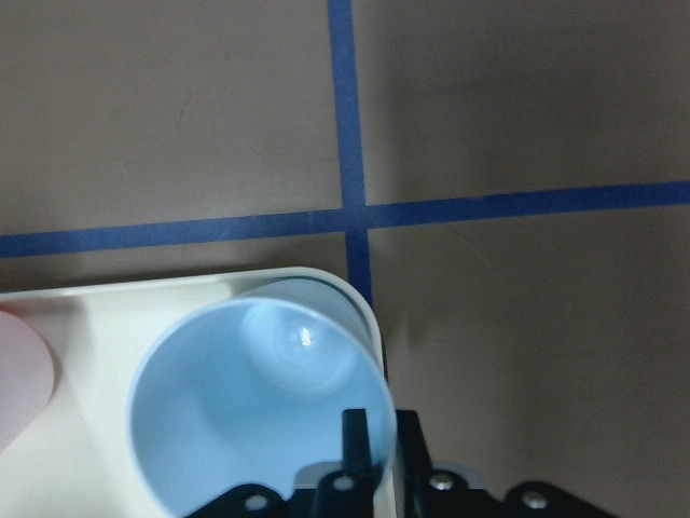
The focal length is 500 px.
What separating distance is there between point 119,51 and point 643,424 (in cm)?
28.1

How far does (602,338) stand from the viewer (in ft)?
0.724

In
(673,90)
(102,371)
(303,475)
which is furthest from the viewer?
(102,371)

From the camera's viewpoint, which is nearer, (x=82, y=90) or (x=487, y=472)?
(x=82, y=90)

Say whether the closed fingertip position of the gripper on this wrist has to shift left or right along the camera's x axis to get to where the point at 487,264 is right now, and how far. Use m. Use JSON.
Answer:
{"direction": "right", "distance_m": 0.048}

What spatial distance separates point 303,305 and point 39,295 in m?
0.132

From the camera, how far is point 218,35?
0.206m

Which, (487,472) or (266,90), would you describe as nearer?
(266,90)

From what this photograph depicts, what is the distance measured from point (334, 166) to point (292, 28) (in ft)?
0.191

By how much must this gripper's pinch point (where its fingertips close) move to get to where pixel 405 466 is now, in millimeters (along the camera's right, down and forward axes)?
(2, -6, -35)

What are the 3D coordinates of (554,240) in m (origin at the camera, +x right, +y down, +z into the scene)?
(0.089, -0.009, 0.215)

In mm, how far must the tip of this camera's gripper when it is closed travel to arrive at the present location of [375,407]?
14

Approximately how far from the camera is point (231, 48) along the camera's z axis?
8.15 inches

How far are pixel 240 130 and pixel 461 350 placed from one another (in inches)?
5.35

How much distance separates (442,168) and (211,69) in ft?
0.345

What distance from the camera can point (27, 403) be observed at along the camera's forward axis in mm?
202

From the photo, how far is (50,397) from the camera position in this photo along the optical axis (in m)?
0.228

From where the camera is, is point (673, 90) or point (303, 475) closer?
point (303, 475)

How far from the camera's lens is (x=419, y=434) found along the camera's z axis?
140mm

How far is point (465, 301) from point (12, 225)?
7.97 inches

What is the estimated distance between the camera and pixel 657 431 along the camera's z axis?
227 mm

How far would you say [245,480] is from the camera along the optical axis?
17.0 cm

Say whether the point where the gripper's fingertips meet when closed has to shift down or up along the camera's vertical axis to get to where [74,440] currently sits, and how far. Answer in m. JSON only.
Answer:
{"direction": "down", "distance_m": 0.026}

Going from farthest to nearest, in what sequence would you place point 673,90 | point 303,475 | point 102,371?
point 102,371 → point 673,90 → point 303,475

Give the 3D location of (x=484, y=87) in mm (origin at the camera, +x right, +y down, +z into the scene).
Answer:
(57, -72, 207)

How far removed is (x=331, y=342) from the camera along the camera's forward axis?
0.212 metres

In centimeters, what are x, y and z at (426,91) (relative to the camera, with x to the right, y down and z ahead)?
(3.3, -7.1, 20.8)
